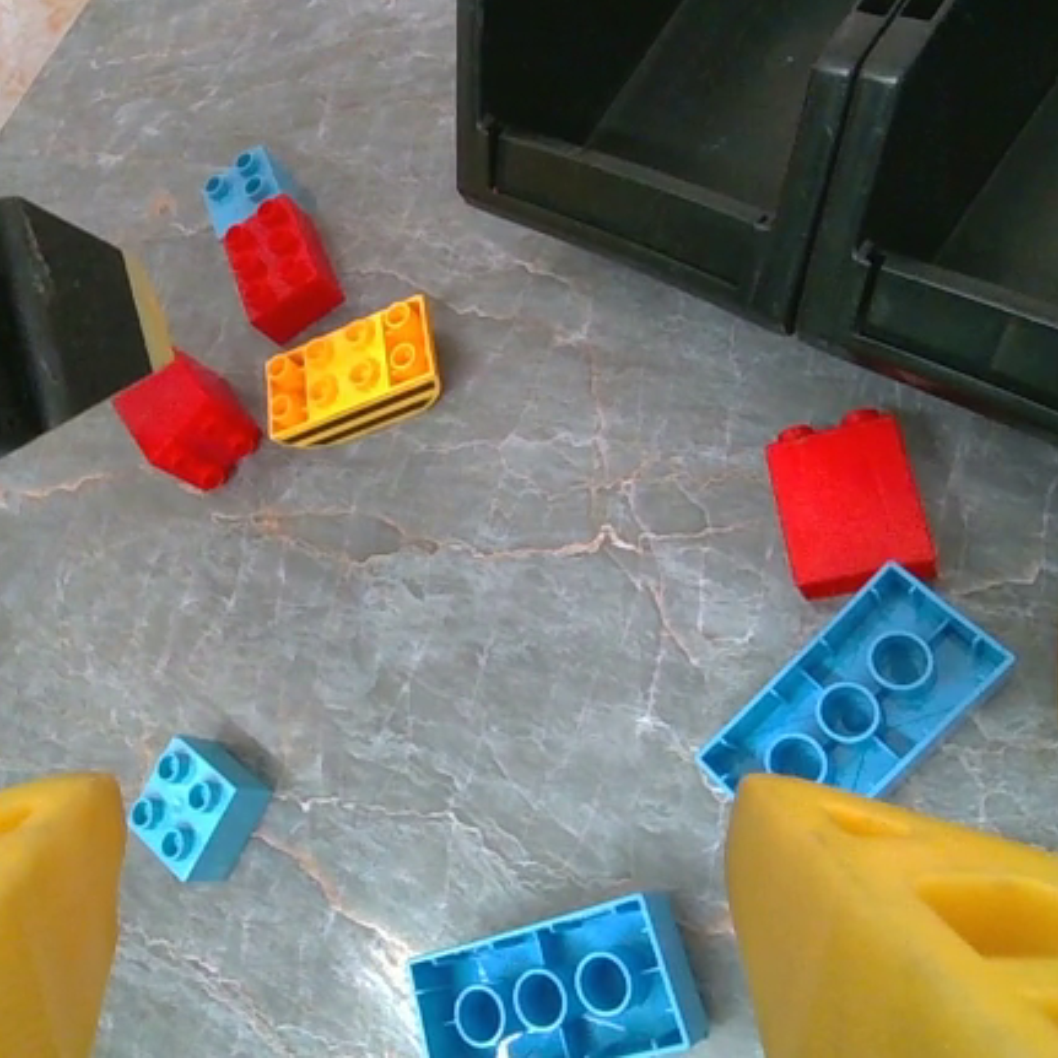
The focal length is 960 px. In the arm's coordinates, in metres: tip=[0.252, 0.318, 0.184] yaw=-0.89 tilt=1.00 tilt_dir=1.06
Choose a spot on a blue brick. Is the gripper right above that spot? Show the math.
Blue brick: pixel (560, 1007)
Going straight down, the gripper lands at: (775, 874)
Error right in the image ≈ -0.050 m
Error up in the image ≈ -0.028 m
Image right, in the arm's axes = (cos(yaw), sin(yaw)) = (cos(-0.89), sin(-0.89)) = (0.629, -0.777)
Image up, in the arm's axes = (-sin(yaw), cos(yaw)) = (0.777, 0.629)
Move = error right · image right + error up · image up = -0.050 · (0.629, -0.777) + (-0.028) · (0.777, 0.629) = (-0.053, 0.021) m
Goal = tip + move = (0.252, 0.318) + (-0.053, 0.021) = (0.199, 0.339) m
Length of the move = √((-0.053)² + 0.021²) = 0.057 m
Lined up (within 0.02 m)? 0.057 ≥ 0.02, so no
